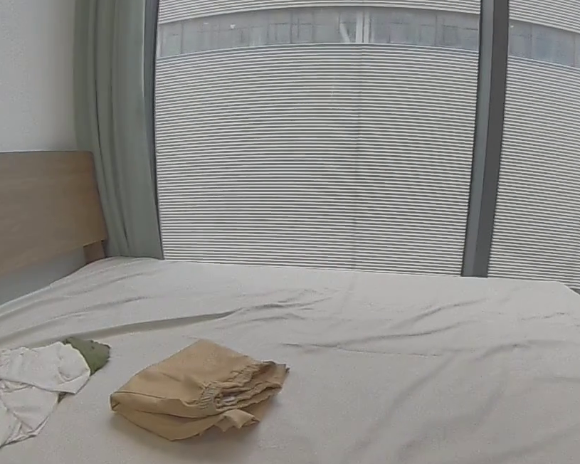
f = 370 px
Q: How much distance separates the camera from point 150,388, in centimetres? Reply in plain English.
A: In camera coordinates, point 150,388 has a depth of 52.9 cm.
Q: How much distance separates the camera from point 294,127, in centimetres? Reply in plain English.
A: In camera coordinates, point 294,127 has a depth of 152.8 cm.
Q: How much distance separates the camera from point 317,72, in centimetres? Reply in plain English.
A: In camera coordinates, point 317,72 has a depth of 148.2 cm.
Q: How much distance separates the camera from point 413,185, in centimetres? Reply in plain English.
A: In camera coordinates, point 413,185 has a depth of 145.3 cm.
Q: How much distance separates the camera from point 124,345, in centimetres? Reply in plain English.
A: In camera coordinates, point 124,345 has a depth of 78.6 cm.
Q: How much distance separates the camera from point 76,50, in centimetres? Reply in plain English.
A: In camera coordinates, point 76,50 has a depth of 152.6 cm.
